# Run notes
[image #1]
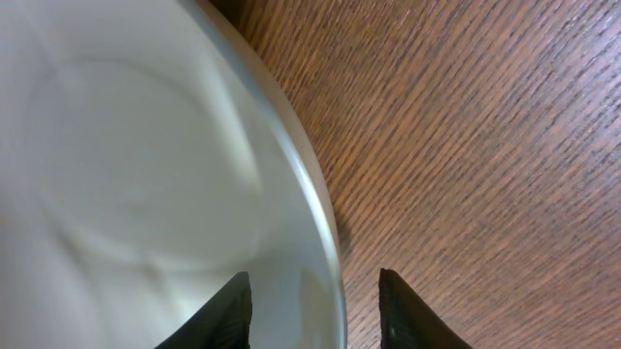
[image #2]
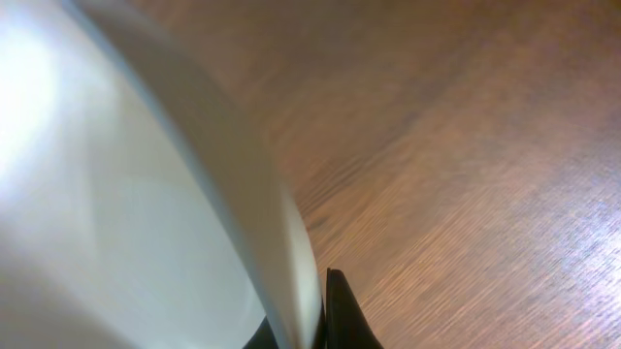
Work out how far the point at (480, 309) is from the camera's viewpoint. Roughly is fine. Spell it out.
Twenty-four centimetres
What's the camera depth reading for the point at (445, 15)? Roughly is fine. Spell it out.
Twenty-six centimetres
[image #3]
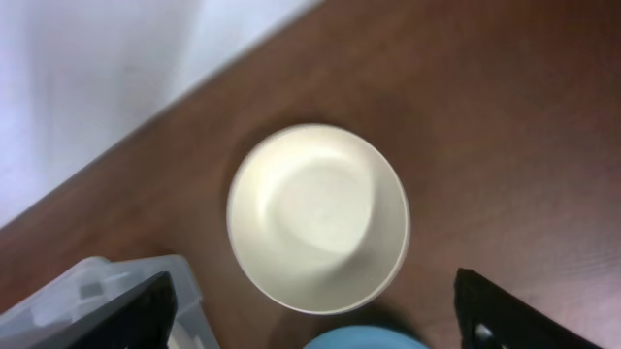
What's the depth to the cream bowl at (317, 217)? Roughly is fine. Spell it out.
Thirty-eight centimetres
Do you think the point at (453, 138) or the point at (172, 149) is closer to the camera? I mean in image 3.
The point at (453, 138)
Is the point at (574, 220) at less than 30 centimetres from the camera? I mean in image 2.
Yep
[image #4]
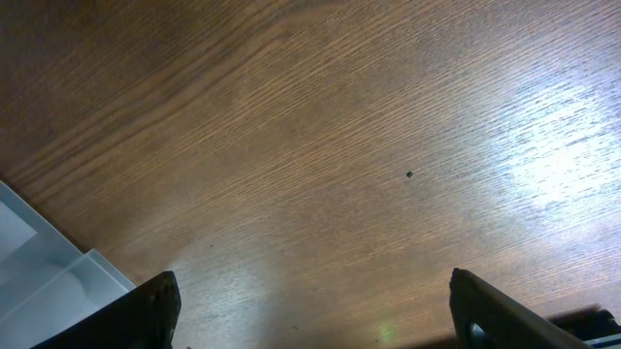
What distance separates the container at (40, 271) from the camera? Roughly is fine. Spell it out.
Twenty-nine centimetres
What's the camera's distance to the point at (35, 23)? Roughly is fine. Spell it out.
Twenty-one centimetres
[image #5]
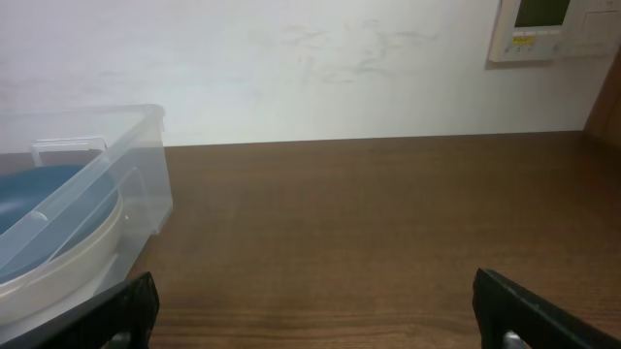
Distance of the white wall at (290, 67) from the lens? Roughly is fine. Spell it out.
Fifty-seven centimetres
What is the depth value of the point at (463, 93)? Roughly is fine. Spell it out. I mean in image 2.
Twenty-five centimetres
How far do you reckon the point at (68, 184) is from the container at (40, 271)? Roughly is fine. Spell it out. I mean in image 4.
Ten centimetres
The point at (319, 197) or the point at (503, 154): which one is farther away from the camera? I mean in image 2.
The point at (319, 197)
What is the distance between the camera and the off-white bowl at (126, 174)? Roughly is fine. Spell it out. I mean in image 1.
Thirteen centimetres
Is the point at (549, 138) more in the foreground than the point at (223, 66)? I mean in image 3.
Yep
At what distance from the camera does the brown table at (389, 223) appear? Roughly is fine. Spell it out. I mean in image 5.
Thirty-nine centimetres
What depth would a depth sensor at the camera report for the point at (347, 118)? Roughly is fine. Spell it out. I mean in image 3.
Thirty-eight centimetres
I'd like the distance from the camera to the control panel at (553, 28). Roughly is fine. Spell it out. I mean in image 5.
Fifty-one centimetres
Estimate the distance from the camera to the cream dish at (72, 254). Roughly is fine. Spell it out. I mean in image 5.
Twenty-seven centimetres
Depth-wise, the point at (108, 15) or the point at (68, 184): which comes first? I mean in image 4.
The point at (108, 15)
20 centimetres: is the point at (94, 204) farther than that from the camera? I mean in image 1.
Nope
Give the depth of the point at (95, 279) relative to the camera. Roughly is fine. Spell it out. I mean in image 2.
Thirteen centimetres
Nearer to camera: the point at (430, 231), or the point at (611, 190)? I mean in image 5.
The point at (430, 231)
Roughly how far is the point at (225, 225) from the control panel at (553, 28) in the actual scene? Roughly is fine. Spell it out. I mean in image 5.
Sixty centimetres
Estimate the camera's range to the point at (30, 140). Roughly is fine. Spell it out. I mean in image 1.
Fourteen centimetres
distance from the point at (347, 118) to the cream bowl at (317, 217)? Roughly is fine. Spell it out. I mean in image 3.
Thirteen centimetres
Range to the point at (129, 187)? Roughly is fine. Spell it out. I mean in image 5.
Thirty-three centimetres
